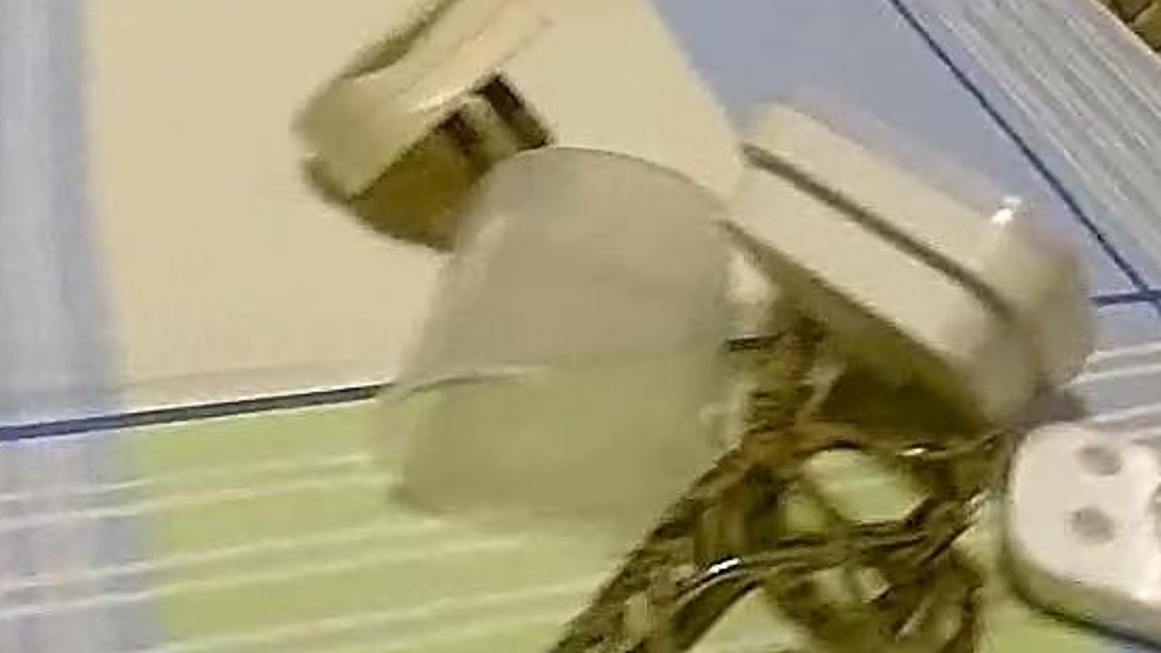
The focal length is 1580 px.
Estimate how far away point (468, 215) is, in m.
0.28
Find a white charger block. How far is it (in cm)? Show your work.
Pixel: (932, 279)
Opposite edges: (742, 175), (1085, 359)
Apparent span = sqrt((1085 - 742)**2 + (359 - 175)**2) = 389 px
Actual span ~ 6.7 cm
Distance = focal length * actual span / apparent span = 1580 * 6.7 / 389 = 27.2 cm
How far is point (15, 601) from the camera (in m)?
0.22
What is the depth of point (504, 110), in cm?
30.4
